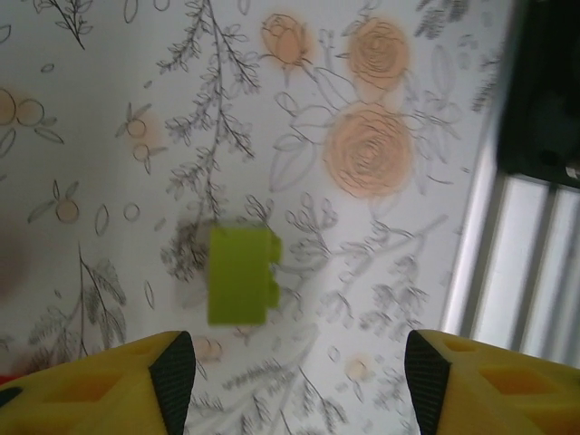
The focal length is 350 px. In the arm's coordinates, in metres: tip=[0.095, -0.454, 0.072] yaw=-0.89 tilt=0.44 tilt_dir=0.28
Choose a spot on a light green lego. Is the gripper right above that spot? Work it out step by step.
Light green lego: pixel (240, 275)
Where the gripper would land: (275, 295)
Gap right in the image ≈ -0.014 m
Gap up in the image ≈ 0.016 m
Image right, in the arm's axes = (cos(yaw), sin(yaw)) = (cos(-0.89), sin(-0.89)) = (0.629, -0.777)
Image up, in the arm's axes = (-sin(yaw), cos(yaw)) = (0.777, 0.629)
Move = gap right * image right + gap up * image up = -0.014 * (0.629, -0.777) + 0.016 * (0.777, 0.629) = (0.004, 0.021) m
Target = tip + move = (0.095, -0.454) + (0.004, 0.021) = (0.099, -0.433) m
Length of the move = sqrt(0.004^2 + 0.021^2) = 0.021 m
Lined up (within 0.02 m)? 0.021 >= 0.02, so no
